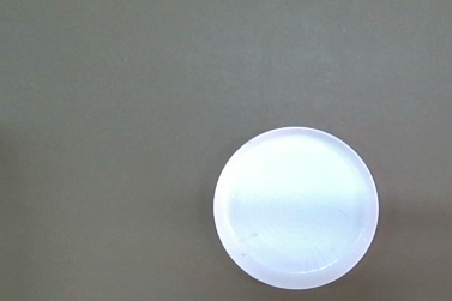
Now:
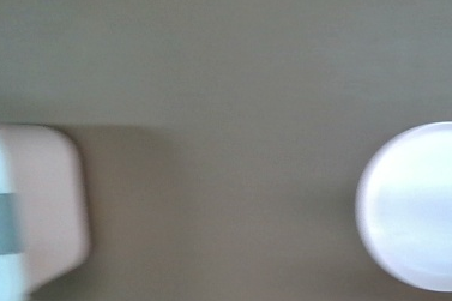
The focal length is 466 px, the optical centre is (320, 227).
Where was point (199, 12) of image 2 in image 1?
[33, 2]
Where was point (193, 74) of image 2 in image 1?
[28, 69]
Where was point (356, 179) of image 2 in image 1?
[210, 183]
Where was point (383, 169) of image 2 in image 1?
[235, 172]
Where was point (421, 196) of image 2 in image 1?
[273, 198]
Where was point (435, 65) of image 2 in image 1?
[282, 73]
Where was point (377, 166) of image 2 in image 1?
[229, 169]
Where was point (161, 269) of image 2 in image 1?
out of view
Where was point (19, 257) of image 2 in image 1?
out of view
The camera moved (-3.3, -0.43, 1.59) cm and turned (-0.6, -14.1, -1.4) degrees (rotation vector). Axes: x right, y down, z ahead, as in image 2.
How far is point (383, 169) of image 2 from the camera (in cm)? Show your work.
Match in image 1: (235, 172)
Lens distortion: small
With the camera's turn undone = (235, 172) rotated by (0.6, 14.1, 1.4) degrees = (352, 167)
Shift in x = 352 - 383 = -31 px
Pixels from centre = 352 - 320 = 32 px
Depth = (focal length · move right - pixels from centre · move ahead) / shift = (466 · (-3.3) - 32 · 1.59) / (-31) = (-1537.8 - 50.88) / (-31) = -1588.68 / (-31) = 51.2 cm
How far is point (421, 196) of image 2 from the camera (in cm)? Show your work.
Match in image 1: (273, 198)
Lens distortion: small
With the camera's turn undone = (273, 198) rotated by (0.6, 14.1, 1.4) degrees = (389, 193)
Shift in x = 389 - 421 = -32 px
Pixels from centre = 389 - 320 = 69 px
Depth = (focal length · move right - pixels from centre · move ahead) / shift = (466 · (-3.3) - 69 · 1.59) / (-32) = (-1537.8 - 109.71) / (-32) = -1647.51 / (-32) = 51.5 cm
